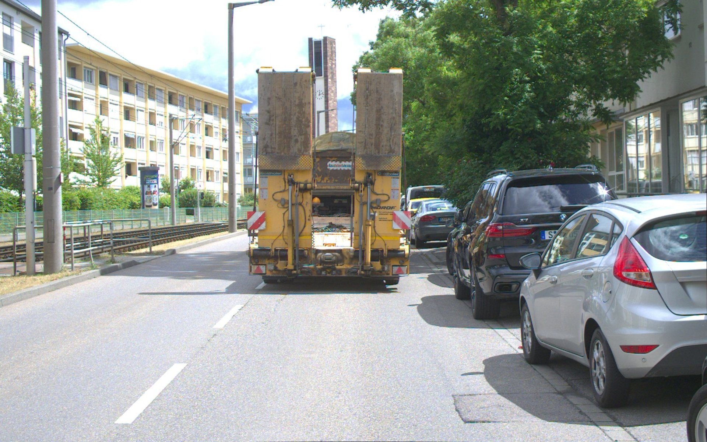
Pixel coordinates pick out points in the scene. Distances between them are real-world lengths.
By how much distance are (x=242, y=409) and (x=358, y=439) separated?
4.51ft

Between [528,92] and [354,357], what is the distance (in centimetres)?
1664

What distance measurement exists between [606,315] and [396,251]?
10646mm

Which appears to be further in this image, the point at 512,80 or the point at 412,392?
the point at 512,80

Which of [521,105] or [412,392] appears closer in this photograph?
[412,392]

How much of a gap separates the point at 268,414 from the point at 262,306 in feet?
27.7

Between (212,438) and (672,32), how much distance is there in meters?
22.7

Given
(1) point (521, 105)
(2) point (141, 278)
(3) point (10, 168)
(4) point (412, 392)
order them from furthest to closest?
(3) point (10, 168) → (1) point (521, 105) → (2) point (141, 278) → (4) point (412, 392)

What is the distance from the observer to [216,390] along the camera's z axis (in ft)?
32.6

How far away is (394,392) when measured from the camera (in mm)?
9929

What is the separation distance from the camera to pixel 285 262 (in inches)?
772

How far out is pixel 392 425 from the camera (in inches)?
334

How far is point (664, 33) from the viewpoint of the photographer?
28.4 m

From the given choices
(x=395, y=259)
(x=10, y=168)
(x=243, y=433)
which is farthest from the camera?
(x=10, y=168)

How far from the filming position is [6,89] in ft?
241

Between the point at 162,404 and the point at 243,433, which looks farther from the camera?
the point at 162,404

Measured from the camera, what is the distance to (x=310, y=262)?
19519mm

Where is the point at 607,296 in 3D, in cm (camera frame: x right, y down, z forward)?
(182, 57, 898)

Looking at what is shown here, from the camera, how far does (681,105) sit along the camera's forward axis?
30.8m

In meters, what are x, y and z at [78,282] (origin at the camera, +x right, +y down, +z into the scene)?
(-4.54, 1.09, 21.00)

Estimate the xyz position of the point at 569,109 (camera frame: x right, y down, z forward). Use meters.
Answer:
(5.11, -2.47, 29.47)

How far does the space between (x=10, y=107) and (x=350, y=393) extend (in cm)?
6716

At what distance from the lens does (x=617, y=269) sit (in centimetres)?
877
